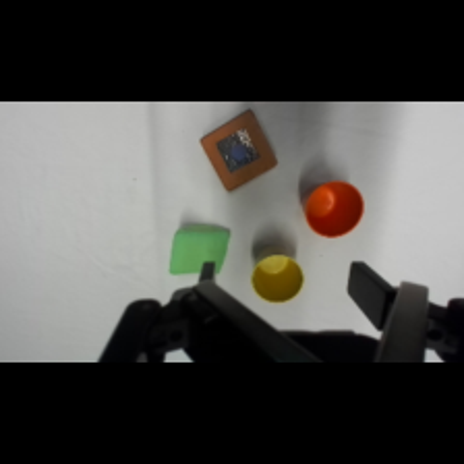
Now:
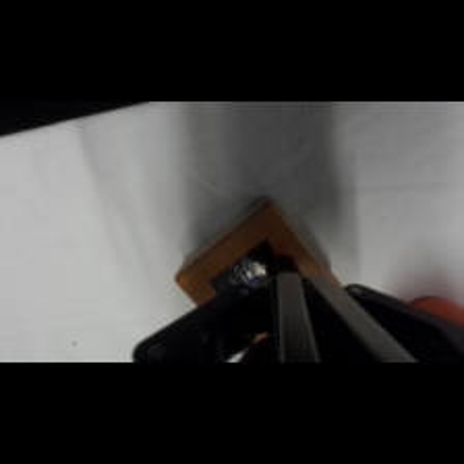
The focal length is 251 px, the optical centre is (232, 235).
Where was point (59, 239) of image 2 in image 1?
[142, 117]
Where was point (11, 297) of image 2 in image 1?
[108, 145]
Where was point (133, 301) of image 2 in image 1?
[172, 159]
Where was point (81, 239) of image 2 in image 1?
[153, 119]
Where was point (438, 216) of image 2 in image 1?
[329, 141]
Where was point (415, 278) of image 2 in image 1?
[315, 172]
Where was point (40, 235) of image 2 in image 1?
[133, 113]
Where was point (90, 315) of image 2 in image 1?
[147, 163]
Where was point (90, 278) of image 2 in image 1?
[152, 142]
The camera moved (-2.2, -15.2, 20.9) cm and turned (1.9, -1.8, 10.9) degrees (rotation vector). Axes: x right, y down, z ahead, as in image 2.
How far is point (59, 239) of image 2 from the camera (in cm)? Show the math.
In image 1: (142, 117)
Lens distortion: small
Corrected for the turn = (142, 117) rotated by (-1.9, 1.8, -10.9) degrees = (133, 146)
Parallax in y = 146 − 239 = -93 px
Pixels from centre = 146 − 235 = -89 px
Depth = (focal length × move down − pixels from centre × move ahead) ÷ parallax = (251 × (-15.2) − (-89) × 20.9) ÷ (-93) = (-3815.2 − (-1860.1)) ÷ (-93) = -1955.1 ÷ (-93) = 21.0 cm
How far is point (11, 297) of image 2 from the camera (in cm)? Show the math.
In image 1: (108, 145)
Lens distortion: small
Corrected for the turn = (108, 145) rotated by (-1.9, 1.8, -10.9) degrees = (105, 179)
Parallax in y = 179 − 297 = -118 px
Pixels from centre = 179 − 235 = -56 px
Depth = (focal length × move down − pixels from centre × move ahead) ÷ parallax = (251 × (-15.2) − (-56) × 20.9) ÷ (-118) = (-3815.2 − (-1170.4)) ÷ (-118) = -2644.8 ÷ (-118) = 22.4 cm
